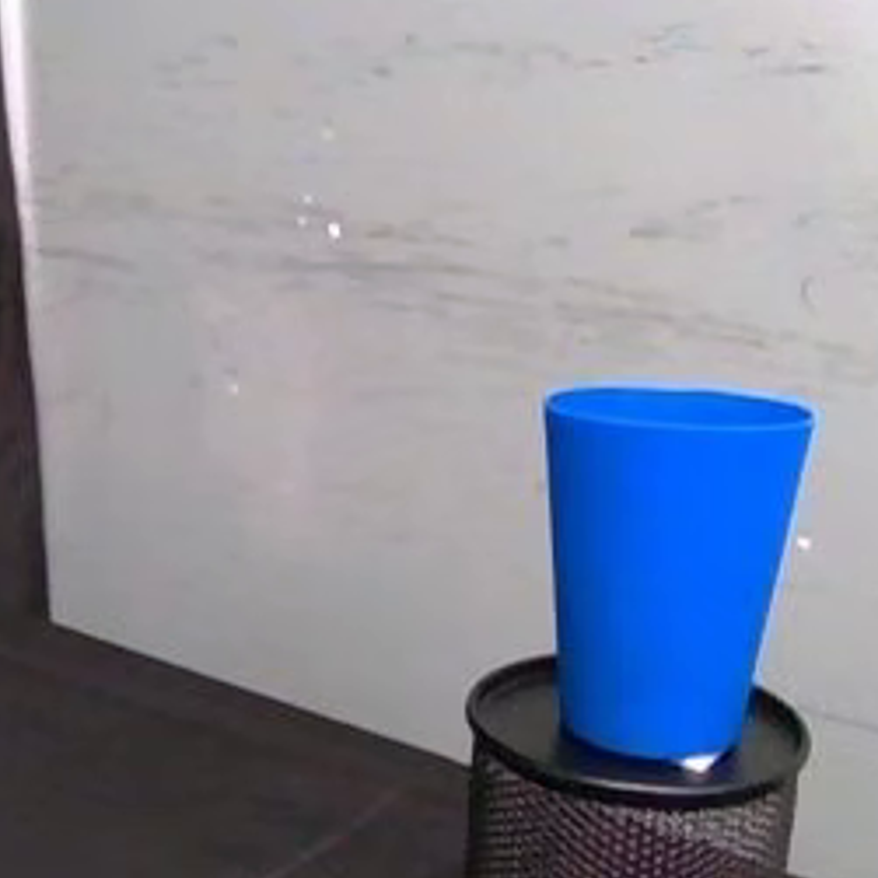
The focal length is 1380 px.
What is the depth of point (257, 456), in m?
0.965
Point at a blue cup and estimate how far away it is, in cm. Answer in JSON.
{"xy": [669, 480], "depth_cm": 30.3}
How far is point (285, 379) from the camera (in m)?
0.934
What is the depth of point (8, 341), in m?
1.080
